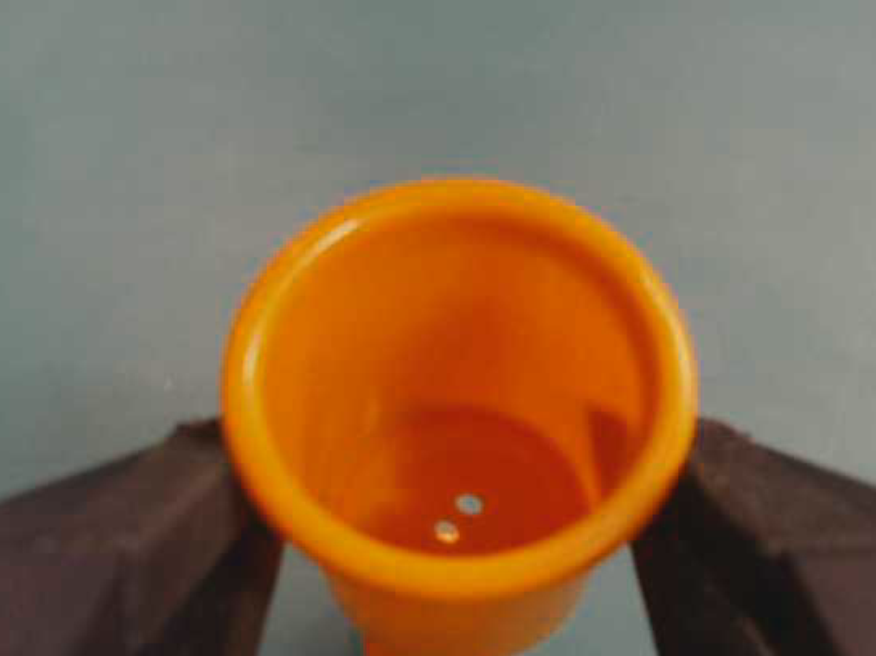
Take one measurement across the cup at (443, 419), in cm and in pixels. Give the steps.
Physical size ~ 5.5 cm
Opposite edges: (279, 530), (657, 277)
Size in pixels = sqrt((657 - 279)**2 + (530 - 277)**2) = 455 px
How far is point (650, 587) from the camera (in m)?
0.14
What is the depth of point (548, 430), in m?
0.15
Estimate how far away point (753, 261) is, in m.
0.27
